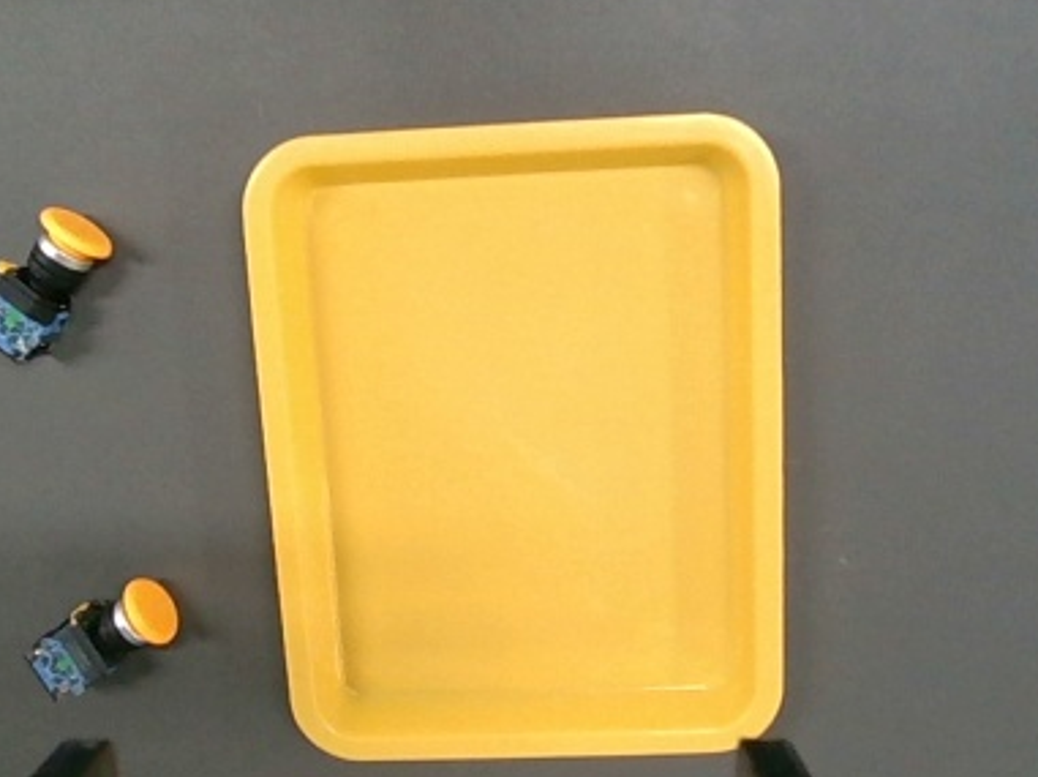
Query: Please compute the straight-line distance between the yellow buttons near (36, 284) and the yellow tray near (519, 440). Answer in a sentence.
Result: The distance is about 27 centimeters.
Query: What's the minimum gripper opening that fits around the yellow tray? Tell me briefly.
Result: Maybe 27 centimeters.
